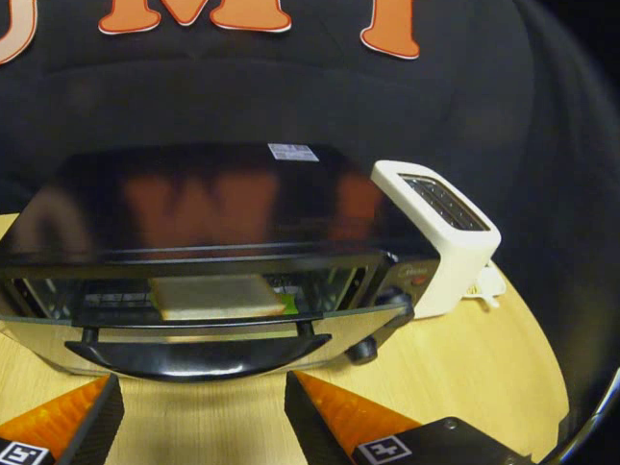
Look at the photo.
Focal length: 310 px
- distance camera to pixel (163, 316): 22.2 cm
- farthest of pixel (116, 87) and pixel (431, 428): Pixel (116, 87)
- deeper object, pixel (41, 170) vs pixel (415, 248): Pixel (41, 170)
